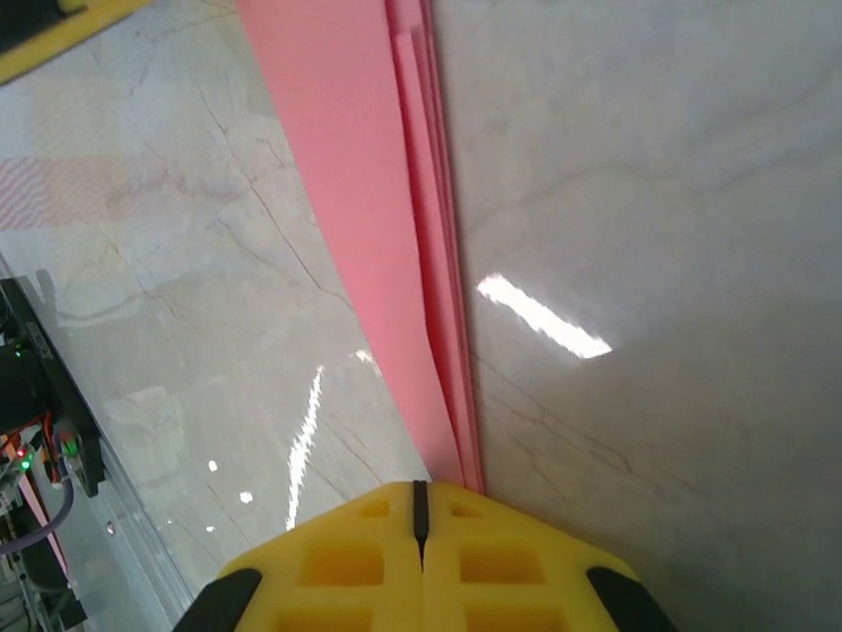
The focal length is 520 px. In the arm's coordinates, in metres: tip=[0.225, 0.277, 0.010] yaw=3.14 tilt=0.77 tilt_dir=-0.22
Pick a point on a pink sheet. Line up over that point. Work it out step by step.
Pink sheet: pixel (349, 66)
Where the gripper would land: (437, 502)
Offset right in the image ≈ -0.014 m
Offset up in the image ≈ 0.075 m
Image right, in the arm's axes = (cos(yaw), sin(yaw)) = (cos(3.14), sin(3.14)) = (-1.000, 0.002)
Image up, in the arm's axes = (-sin(yaw), cos(yaw)) = (-0.002, -1.000)
Move = offset right × image right + offset up × image up = -0.014 × (-1.000, 0.002) + 0.075 × (-0.002, -1.000) = (0.014, -0.075) m
Goal = tip + move = (0.225, 0.277) + (0.014, -0.075) = (0.239, 0.202) m
Length of the move = √(0.014² + (-0.075)²) = 0.076 m
Lined up before the move (within 0.02 m)? 0.076 ≥ 0.02, so no
